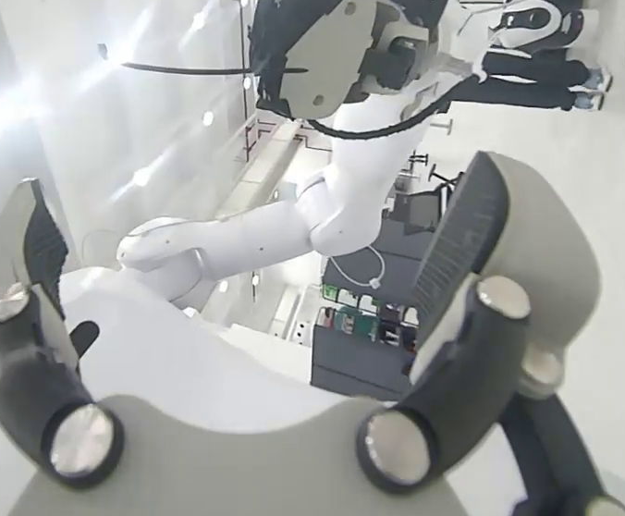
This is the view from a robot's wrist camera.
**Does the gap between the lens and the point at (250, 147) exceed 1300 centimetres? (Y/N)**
N

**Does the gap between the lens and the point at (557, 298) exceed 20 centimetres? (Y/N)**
N

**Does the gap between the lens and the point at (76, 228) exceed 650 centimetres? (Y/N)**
N

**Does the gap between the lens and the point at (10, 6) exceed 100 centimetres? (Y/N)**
Y

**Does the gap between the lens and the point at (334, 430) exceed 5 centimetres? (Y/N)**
Y

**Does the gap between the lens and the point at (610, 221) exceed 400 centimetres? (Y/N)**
N

